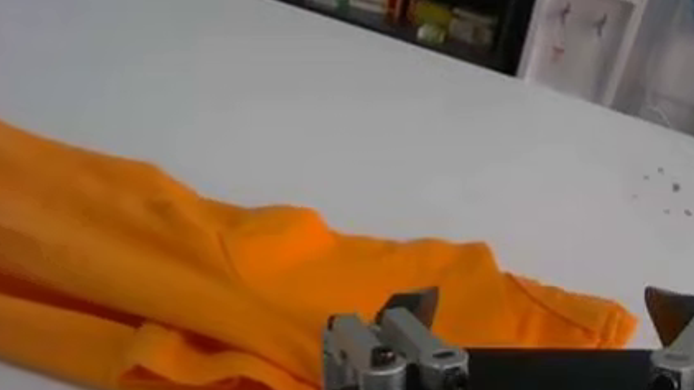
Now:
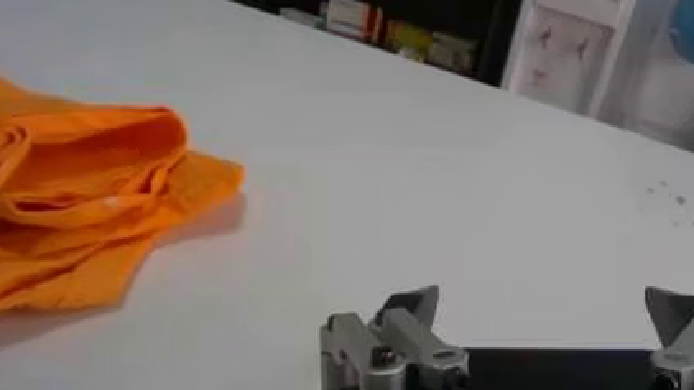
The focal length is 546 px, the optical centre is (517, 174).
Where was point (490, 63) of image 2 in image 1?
[508, 42]
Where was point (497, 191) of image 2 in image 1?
[491, 181]
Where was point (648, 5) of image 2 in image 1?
out of view
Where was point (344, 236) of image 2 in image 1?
[342, 227]
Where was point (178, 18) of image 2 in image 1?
[197, 12]
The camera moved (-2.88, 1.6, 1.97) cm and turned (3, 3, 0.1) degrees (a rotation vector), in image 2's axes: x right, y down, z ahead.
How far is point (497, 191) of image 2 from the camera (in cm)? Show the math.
Same point in image 1: (491, 181)
Lens distortion: small
Corrected for the turn = (491, 181) rotated by (-3, -3, -0.1) degrees = (462, 210)
Disparity in x = 462 - 497 = -35 px
Pixels from centre = 462 - 517 = -55 px
Depth = (focal length * move right - pixels from centre * move ahead) / disparity = (546 * (-2.88) - (-55) * 1.97) / (-35) = (-1572.48 - (-108.35)) / (-35) = -1464.13 / (-35) = 41.8 cm
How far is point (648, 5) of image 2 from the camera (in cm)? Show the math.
Same point in image 1: out of view, so can't triangulate
Estimated depth ~ 175.9 cm
